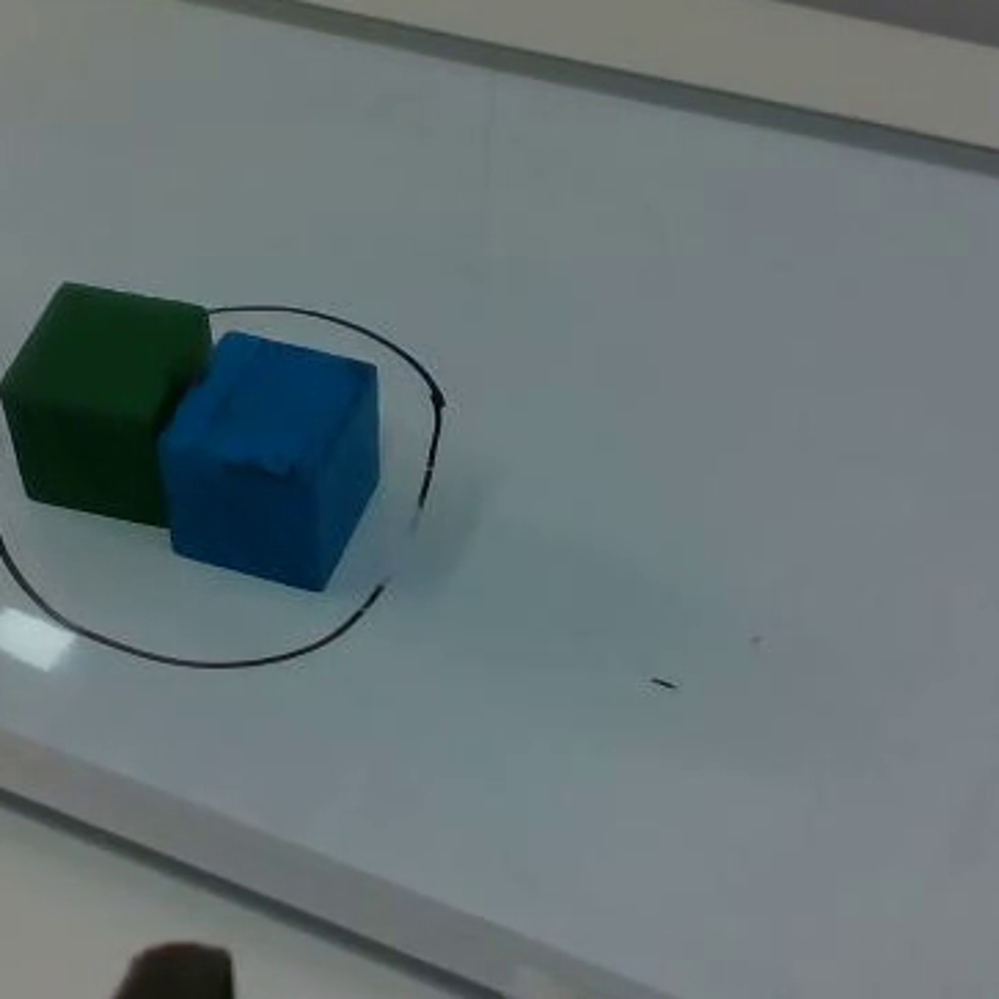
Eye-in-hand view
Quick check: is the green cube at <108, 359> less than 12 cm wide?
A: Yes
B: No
A
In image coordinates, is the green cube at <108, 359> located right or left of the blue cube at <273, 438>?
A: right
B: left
B
